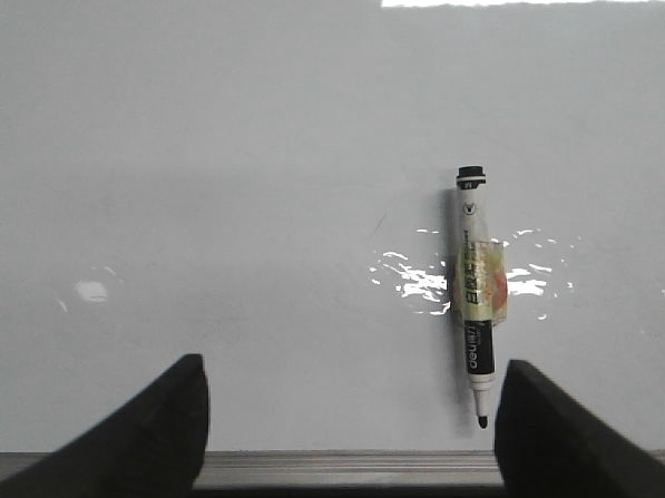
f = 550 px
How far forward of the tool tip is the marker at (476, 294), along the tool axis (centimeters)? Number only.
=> 15.9
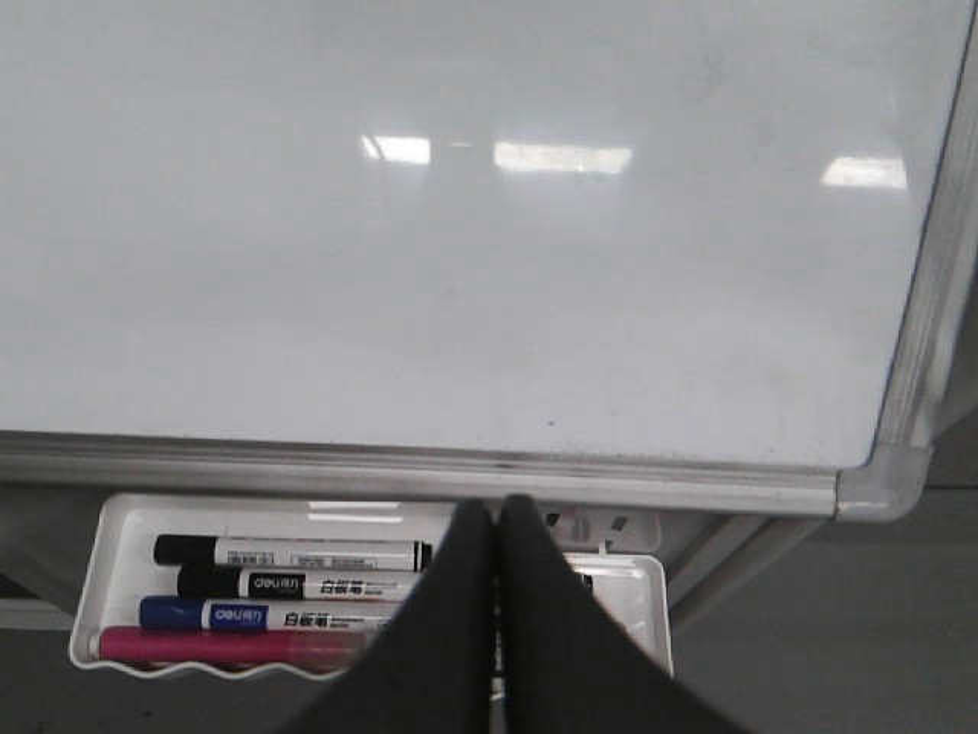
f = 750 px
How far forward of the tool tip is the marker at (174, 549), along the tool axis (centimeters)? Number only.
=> 23.9
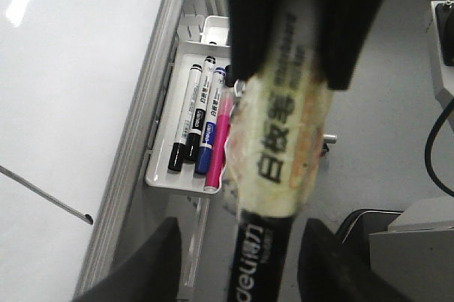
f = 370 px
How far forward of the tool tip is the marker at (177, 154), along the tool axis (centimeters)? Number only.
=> 30.1
